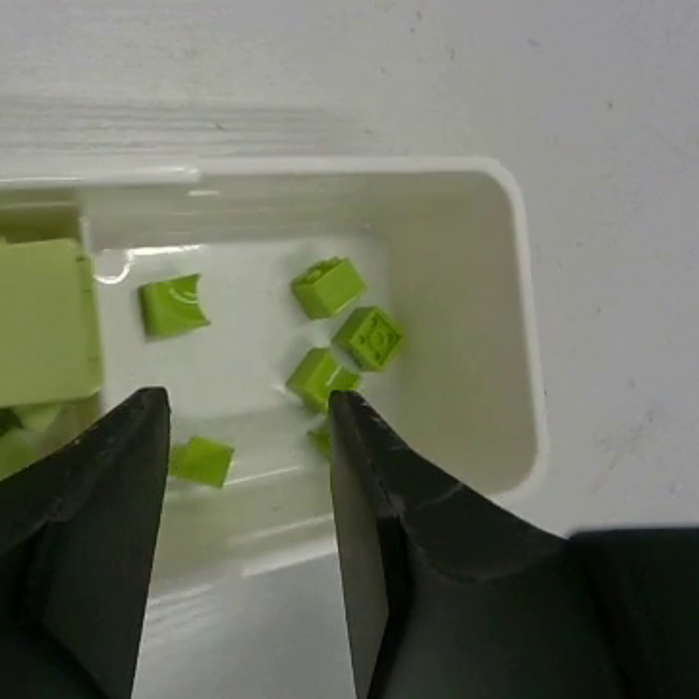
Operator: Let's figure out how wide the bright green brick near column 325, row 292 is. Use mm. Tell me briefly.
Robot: Looks like 20 millimeters.
